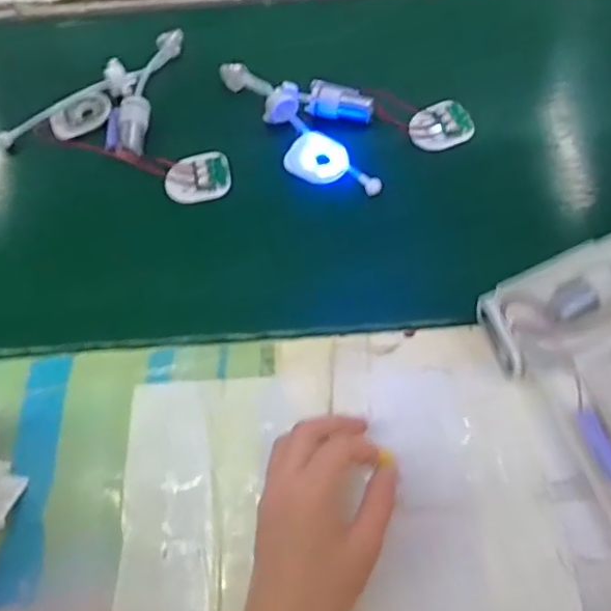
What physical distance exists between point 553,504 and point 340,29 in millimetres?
543

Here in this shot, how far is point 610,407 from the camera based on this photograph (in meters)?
0.41

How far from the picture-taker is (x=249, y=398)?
467mm

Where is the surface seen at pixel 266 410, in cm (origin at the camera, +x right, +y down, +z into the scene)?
(-2.8, 7.6, 46.3)

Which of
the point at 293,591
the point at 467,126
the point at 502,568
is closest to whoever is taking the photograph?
the point at 293,591

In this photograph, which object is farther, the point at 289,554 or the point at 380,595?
the point at 380,595

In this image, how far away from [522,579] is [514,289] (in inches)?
7.70

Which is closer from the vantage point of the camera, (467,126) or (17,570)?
(17,570)

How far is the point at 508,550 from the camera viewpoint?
0.41 metres

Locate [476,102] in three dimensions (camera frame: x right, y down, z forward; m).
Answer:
(0.207, -0.246, 0.700)

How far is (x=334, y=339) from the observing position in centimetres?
48.1

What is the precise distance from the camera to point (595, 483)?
0.40 metres

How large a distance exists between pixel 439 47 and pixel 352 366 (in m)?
0.42

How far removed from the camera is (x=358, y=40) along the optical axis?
68.5 centimetres

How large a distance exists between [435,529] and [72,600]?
25.6 cm

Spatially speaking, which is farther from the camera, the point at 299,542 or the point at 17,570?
the point at 17,570

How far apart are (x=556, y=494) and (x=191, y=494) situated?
0.25 m

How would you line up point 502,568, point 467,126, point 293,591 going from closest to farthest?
1. point 293,591
2. point 502,568
3. point 467,126

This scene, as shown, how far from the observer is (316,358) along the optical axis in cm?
47.7

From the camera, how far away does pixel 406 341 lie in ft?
1.55

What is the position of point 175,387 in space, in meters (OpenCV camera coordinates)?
(-0.095, 0.059, 0.471)

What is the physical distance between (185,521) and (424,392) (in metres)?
0.19

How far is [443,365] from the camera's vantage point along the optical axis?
1.522 feet
